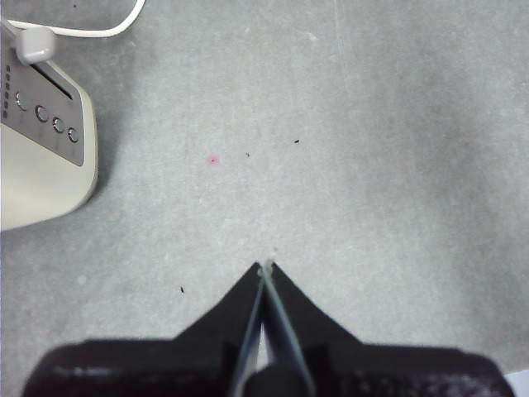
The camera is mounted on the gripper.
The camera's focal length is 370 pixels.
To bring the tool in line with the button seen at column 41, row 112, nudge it left.
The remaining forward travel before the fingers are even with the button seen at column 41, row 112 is 18.8 cm.
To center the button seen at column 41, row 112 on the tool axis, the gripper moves 18.2 cm left and 2.8 cm up.
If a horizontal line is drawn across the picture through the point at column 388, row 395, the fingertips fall above it.
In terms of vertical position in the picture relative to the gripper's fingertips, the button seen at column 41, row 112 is further up.
